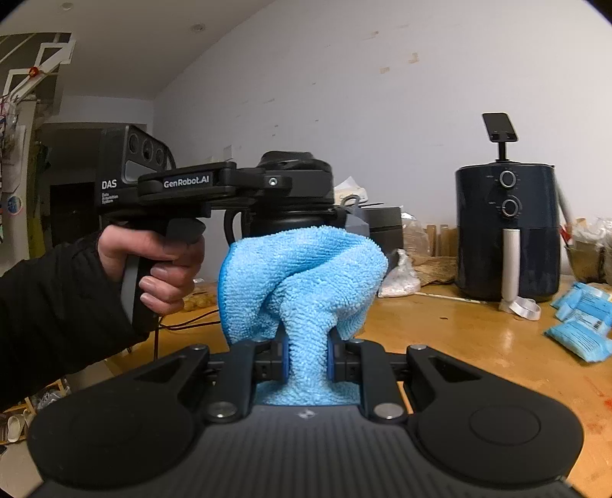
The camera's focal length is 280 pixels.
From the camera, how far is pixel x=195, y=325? about 509 mm
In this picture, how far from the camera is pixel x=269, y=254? about 119 mm
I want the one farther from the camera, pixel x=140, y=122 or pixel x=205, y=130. pixel x=140, y=122
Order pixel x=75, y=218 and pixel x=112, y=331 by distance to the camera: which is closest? pixel x=112, y=331
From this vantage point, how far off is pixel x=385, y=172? about 1060 mm
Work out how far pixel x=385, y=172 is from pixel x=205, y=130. about 1362 mm
